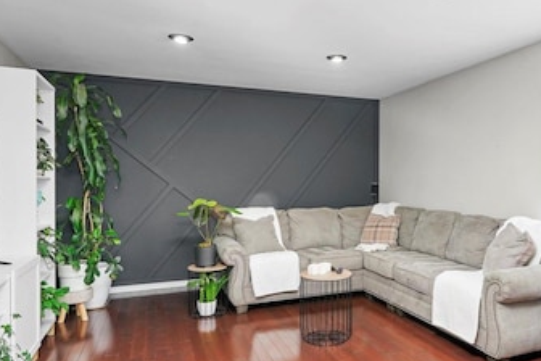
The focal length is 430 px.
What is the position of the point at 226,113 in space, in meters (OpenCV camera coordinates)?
(-0.49, -0.82, 5.52)

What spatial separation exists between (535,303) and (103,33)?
388 cm

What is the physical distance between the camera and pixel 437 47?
11.8ft

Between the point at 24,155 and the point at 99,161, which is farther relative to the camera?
the point at 99,161

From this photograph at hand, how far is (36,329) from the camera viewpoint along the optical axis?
3.27 metres

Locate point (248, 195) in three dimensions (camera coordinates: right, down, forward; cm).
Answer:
(-23, 20, 562)

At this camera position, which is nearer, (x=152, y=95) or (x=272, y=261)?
(x=272, y=261)

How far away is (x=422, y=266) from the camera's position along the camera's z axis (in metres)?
3.75

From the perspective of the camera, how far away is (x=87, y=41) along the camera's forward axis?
13.1ft

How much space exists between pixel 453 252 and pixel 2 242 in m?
3.65

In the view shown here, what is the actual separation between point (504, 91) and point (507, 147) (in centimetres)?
54

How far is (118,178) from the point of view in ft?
17.1

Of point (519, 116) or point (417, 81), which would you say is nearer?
point (519, 116)

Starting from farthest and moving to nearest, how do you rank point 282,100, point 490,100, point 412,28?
point 282,100 > point 490,100 > point 412,28

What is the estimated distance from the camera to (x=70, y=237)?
513cm

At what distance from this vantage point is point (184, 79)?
5256 mm

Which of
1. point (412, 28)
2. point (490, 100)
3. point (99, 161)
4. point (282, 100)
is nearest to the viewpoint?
point (412, 28)

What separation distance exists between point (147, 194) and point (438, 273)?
11.2ft

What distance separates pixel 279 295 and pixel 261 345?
101 centimetres

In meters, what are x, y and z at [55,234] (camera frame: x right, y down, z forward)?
(-1.72, 0.45, 3.97)

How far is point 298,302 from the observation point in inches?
182

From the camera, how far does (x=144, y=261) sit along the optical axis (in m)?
5.30

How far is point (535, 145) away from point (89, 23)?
146 inches
